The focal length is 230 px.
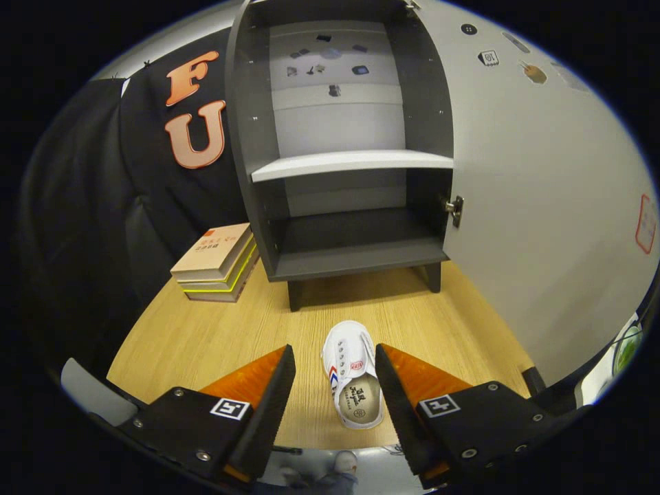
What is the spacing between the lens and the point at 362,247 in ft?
1.45

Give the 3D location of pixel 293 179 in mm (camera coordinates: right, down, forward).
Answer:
(-99, -209, 577)

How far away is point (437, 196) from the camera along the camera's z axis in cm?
41.3

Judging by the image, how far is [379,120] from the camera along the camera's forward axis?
50.5 cm

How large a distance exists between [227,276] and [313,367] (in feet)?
0.96

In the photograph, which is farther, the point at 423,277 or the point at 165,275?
the point at 165,275

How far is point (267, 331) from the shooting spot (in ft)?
1.32

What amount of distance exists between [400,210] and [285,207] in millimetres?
315

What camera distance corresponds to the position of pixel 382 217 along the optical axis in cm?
56.7

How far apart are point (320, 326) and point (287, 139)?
518mm

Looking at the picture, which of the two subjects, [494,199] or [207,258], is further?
[207,258]

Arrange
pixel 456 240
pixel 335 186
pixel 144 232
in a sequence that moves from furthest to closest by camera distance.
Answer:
pixel 144 232 > pixel 335 186 > pixel 456 240

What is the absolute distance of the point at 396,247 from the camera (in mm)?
428

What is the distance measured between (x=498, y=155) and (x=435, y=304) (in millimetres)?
349

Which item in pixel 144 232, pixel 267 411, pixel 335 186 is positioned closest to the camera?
pixel 267 411

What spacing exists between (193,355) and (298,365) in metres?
0.22

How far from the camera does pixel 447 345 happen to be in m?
0.32

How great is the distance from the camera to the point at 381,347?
5.30 inches

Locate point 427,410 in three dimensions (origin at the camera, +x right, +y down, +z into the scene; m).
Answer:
(0.037, 0.071, 0.058)

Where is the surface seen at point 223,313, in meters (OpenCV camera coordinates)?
(-0.247, 0.170, 0.458)

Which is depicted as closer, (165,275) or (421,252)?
(421,252)

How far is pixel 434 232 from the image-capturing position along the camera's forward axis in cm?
46.3

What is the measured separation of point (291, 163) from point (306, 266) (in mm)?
209
